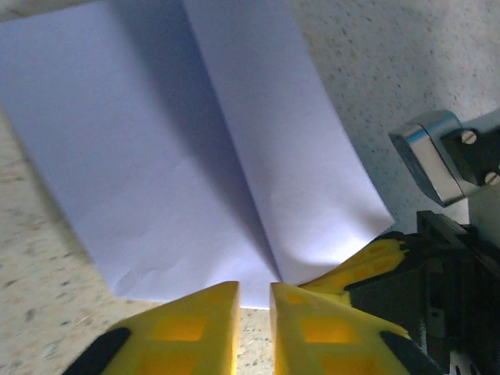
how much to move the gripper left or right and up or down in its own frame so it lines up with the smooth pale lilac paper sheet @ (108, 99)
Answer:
Left: 61mm, up: 48mm.
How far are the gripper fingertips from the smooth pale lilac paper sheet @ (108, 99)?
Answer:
About 98mm.
